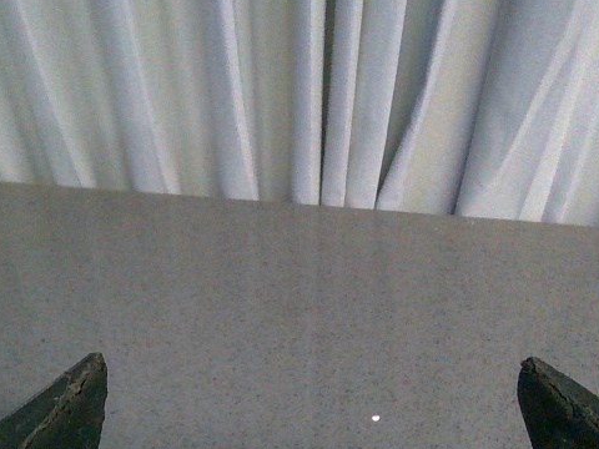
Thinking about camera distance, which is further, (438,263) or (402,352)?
(438,263)

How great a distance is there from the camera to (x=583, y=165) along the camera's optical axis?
0.60 meters

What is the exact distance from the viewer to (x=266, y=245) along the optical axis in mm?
604

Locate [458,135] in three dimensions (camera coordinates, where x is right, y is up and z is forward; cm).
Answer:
(19.1, 10.6, 61.7)

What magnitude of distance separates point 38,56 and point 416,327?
1.906 feet

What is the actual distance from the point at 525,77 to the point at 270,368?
0.40m

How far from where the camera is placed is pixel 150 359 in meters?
0.43

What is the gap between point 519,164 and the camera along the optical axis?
1.940ft

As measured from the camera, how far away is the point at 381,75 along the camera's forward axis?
0.57 metres

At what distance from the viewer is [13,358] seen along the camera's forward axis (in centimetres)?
42.9

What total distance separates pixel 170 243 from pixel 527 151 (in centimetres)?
43.1

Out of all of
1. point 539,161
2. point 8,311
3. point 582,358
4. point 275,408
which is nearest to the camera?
point 275,408

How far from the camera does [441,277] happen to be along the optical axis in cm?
54.1

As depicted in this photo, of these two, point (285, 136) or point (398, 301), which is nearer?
point (398, 301)

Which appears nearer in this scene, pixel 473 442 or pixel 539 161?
pixel 473 442

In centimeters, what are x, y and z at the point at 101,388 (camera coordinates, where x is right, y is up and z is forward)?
(-3.9, -3.2, 9.3)

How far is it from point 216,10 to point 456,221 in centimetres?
38.8

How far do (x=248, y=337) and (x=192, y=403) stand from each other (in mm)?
89

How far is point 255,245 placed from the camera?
604 millimetres

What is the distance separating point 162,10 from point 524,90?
42.7 cm

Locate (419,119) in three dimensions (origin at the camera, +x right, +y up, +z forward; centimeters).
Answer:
(13.8, 12.0, 58.8)

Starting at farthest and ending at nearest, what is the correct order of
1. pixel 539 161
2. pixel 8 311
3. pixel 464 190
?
pixel 464 190 > pixel 539 161 > pixel 8 311

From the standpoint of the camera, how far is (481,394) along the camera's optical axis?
39.7cm
